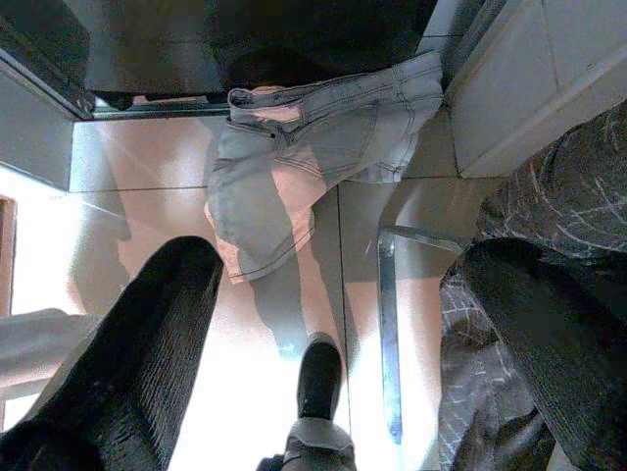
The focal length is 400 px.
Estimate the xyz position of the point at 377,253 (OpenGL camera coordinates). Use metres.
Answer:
(0.107, -0.039, -0.649)

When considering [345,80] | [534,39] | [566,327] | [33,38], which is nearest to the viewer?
[566,327]

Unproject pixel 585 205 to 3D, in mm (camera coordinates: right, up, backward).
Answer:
(124, 11, -178)

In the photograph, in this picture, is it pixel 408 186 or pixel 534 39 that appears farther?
pixel 408 186

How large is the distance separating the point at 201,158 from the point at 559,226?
22.76 inches

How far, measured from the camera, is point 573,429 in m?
0.069

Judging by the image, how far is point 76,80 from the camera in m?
0.614

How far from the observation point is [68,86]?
62.6cm

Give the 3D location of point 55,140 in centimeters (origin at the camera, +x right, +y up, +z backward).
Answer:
(-41.4, 14.3, -63.2)

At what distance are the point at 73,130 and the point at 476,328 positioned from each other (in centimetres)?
71.3

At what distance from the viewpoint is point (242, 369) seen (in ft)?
2.100

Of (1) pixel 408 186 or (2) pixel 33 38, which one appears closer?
(2) pixel 33 38

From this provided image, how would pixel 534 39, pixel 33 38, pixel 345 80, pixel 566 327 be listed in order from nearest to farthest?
pixel 566 327, pixel 534 39, pixel 33 38, pixel 345 80

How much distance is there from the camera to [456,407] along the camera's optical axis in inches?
10.83

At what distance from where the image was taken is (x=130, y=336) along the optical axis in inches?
2.50

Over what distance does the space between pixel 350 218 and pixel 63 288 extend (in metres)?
0.492

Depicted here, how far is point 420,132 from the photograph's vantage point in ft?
2.185

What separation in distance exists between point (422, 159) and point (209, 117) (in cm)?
37.2

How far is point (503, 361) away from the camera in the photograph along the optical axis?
24.2 centimetres

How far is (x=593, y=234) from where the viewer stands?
18.5cm

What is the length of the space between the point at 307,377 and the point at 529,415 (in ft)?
1.393

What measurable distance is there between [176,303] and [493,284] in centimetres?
6.9
